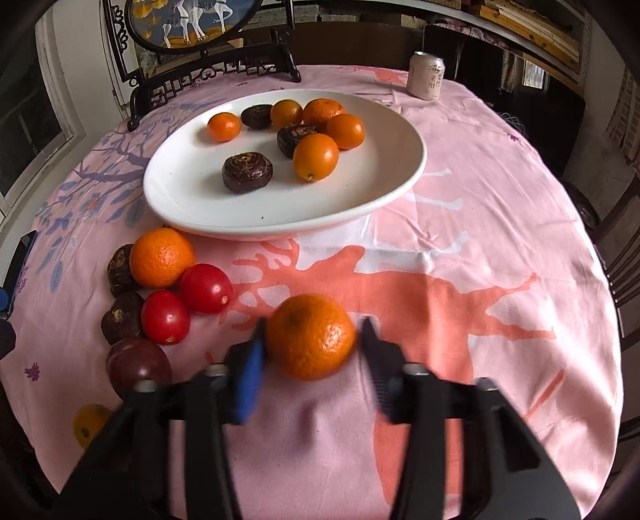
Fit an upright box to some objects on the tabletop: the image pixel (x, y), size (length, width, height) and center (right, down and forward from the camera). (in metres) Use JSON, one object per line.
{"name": "red cherry tomato", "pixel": [205, 289], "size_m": [0.030, 0.022, 0.023], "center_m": [-0.062, 0.020, 0.128]}

